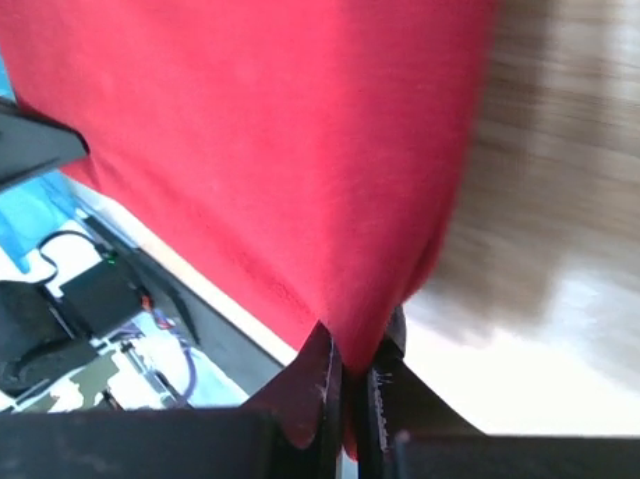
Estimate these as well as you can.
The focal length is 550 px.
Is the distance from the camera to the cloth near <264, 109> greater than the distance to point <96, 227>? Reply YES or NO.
NO
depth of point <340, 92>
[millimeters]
120 mm
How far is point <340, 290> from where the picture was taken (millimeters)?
130 mm
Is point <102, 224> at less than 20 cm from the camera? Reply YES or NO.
NO
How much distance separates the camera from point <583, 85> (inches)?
3.3 in
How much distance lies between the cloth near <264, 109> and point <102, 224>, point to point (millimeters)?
441 mm
